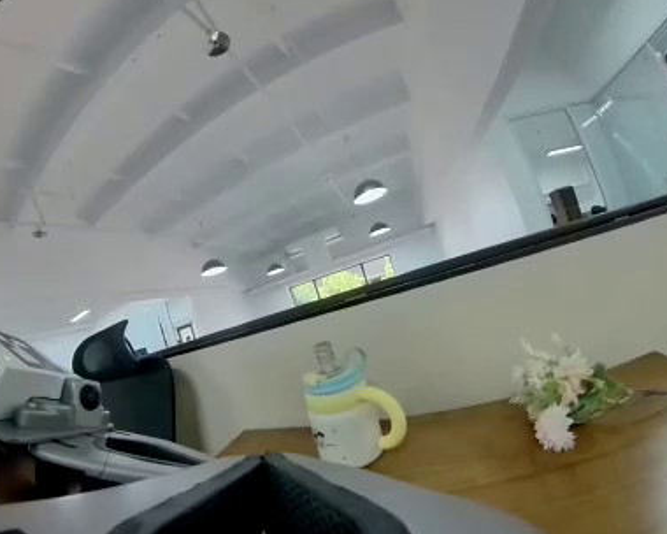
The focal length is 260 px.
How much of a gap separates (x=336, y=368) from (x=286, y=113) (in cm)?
374.2

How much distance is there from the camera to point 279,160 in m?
4.125

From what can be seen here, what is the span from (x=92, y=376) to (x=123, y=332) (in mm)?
266

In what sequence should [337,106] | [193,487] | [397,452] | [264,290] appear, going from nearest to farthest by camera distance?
[193,487]
[397,452]
[337,106]
[264,290]

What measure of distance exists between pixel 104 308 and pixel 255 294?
320.5 cm

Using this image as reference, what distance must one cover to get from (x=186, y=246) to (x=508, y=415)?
5.891m

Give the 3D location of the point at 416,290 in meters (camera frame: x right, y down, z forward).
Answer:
(0.171, 0.045, 0.551)

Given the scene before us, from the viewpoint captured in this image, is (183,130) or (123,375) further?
(183,130)

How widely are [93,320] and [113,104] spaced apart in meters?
3.881

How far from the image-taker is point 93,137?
7.058 feet

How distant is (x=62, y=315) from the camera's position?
3.038m

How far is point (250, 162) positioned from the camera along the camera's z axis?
12.947 ft

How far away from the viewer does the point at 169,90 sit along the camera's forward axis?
91.29 inches

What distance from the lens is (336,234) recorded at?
610.1 centimetres

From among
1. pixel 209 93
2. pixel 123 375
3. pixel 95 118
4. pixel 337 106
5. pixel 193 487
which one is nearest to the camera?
pixel 193 487

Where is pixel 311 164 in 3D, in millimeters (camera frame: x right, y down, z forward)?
(-322, -1728, 4461)

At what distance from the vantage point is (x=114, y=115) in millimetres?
2105

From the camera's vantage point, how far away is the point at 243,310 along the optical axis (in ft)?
18.271

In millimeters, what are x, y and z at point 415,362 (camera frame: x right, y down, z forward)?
(173, 189, 526)

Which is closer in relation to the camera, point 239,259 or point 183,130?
point 183,130

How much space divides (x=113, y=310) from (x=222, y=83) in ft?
14.278

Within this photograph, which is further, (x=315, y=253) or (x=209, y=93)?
(x=315, y=253)

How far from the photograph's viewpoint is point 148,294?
4365mm
